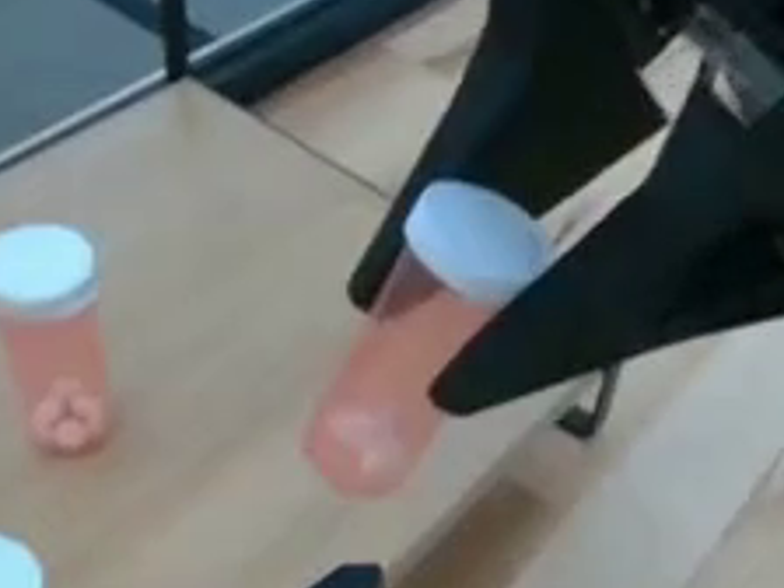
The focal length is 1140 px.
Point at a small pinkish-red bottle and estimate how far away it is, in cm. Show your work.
Pixel: (33, 264)
Opposite edges: (4, 346), (98, 333)
Span in the image = √((98 − 4)² + (346 − 333)²) = 95 px
True span ≈ 2.2 cm
Depth = focal length × true span ÷ span in the image = 1140 × 2.2 ÷ 95 = 26.4 cm
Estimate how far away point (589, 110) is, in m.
0.218
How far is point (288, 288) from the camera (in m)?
0.362
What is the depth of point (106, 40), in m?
1.908
